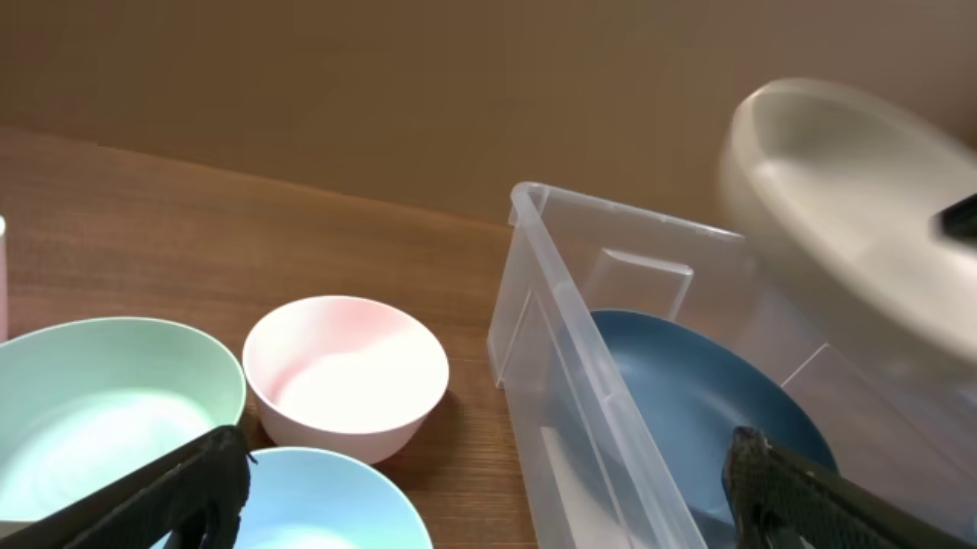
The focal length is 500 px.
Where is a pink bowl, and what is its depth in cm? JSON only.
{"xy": [344, 359], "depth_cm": 34.4}
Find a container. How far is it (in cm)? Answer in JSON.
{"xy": [605, 253], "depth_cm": 41.9}
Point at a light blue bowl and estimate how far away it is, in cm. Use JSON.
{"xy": [324, 504], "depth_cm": 23.9}
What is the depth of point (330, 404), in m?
0.319
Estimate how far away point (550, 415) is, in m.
0.287
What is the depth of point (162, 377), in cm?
28.2
